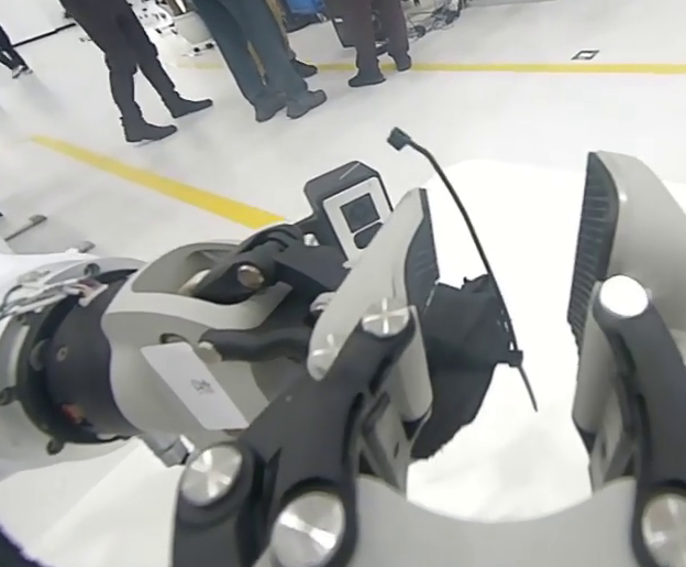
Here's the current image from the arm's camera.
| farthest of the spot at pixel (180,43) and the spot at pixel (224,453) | the spot at pixel (180,43) |
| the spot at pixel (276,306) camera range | 0.16 meters |
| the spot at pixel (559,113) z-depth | 1.94 meters |
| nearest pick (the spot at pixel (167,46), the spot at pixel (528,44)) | the spot at pixel (528,44) |
